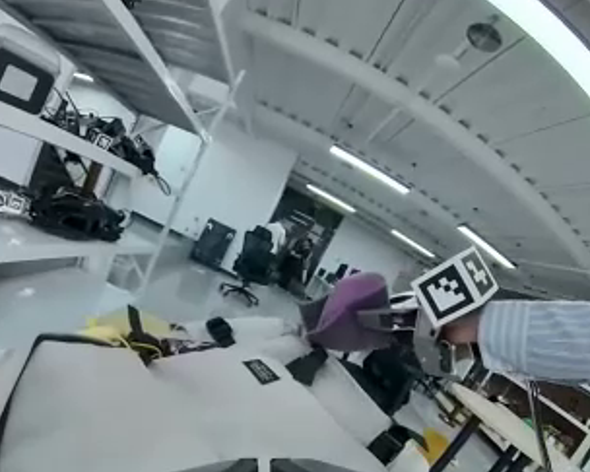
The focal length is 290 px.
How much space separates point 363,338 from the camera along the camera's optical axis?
46.0cm

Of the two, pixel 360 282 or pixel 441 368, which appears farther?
pixel 360 282

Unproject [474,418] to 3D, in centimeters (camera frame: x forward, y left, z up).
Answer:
(152.6, -120.8, -109.1)

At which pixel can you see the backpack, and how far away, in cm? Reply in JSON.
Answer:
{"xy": [125, 424], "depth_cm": 16.0}

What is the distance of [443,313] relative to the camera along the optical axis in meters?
0.336

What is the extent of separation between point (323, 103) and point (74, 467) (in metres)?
4.266

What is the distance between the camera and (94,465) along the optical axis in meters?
0.112

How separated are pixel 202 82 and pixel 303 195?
251.6 cm

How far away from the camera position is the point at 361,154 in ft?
15.701

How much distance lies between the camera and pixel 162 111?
1730 mm

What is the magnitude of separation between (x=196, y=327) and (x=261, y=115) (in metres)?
5.057

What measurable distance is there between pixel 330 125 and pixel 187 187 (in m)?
2.963

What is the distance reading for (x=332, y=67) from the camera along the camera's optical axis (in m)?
2.778

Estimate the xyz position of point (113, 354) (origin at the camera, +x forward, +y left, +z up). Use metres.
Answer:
(0.241, 0.180, -0.110)

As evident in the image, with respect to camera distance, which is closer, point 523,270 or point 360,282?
point 360,282

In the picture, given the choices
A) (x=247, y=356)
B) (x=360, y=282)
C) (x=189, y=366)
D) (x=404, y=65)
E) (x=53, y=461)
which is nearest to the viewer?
(x=53, y=461)

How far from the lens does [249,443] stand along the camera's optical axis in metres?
0.197

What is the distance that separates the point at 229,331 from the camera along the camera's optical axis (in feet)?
1.326
